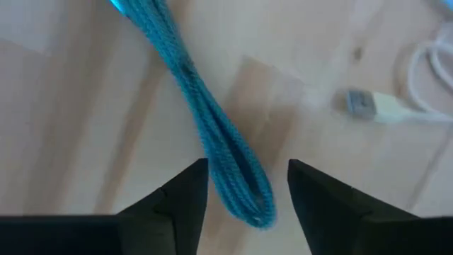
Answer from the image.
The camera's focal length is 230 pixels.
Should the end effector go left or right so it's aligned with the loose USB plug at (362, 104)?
Right.
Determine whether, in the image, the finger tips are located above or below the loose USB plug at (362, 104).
Below.
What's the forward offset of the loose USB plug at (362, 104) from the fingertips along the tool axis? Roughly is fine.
3 centimeters.
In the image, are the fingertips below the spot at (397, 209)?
No.
